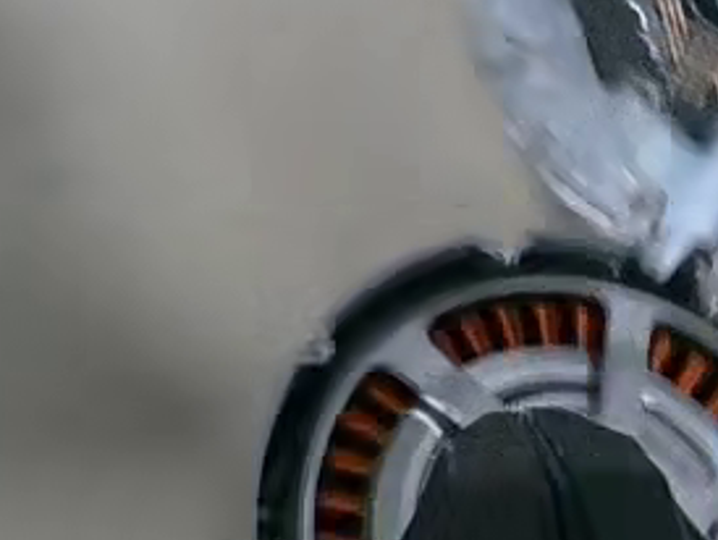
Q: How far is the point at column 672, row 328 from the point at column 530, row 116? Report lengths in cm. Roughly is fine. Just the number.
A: 4
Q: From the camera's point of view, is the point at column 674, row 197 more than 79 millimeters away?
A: yes
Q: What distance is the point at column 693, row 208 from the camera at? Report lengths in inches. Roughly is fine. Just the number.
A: 6
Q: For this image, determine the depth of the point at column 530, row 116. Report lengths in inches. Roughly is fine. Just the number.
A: 6
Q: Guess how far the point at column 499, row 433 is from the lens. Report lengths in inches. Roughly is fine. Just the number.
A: 3
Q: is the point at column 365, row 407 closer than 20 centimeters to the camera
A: yes
